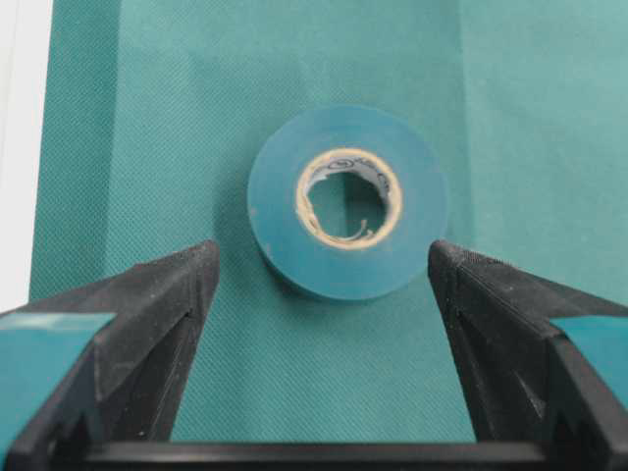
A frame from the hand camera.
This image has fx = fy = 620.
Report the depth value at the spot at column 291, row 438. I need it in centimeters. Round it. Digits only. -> 22
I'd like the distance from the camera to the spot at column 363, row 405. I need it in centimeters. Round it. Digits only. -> 22
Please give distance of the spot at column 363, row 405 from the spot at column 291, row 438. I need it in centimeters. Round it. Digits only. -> 3
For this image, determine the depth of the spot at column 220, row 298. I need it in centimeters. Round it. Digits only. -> 23
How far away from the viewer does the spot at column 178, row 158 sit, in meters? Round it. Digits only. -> 0.24
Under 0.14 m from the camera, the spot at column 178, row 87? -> nope
